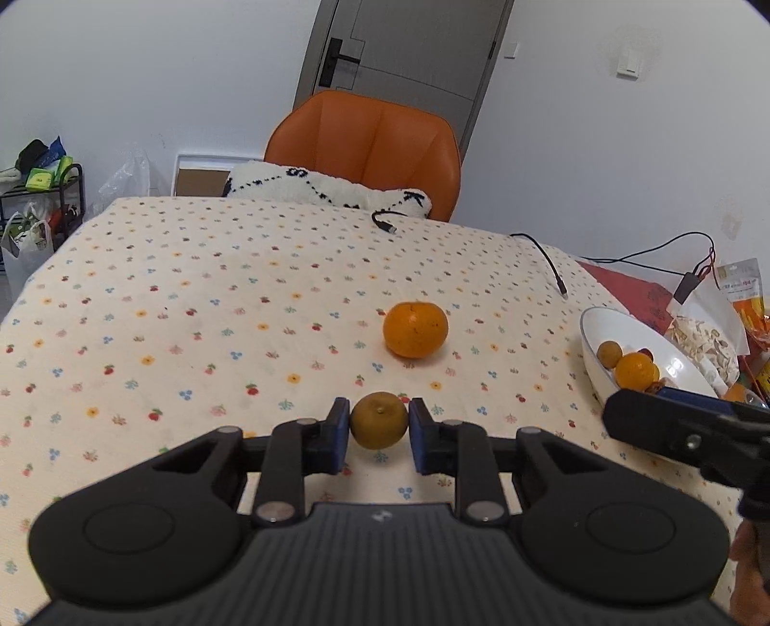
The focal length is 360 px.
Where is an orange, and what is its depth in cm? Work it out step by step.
Location: (415, 329)
Opposite edges: (382, 330), (448, 330)
Size in pixels = 448 - 382 = 66 px
Physical size ≈ 4.3 cm
Distance = focal length * physical size / size in pixels = 360 * 4.3 / 66 = 23.5 cm
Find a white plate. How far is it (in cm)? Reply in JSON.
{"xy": [600, 324], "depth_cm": 31.2}
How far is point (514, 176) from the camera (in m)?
1.349
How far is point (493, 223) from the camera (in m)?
1.495
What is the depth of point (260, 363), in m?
0.204
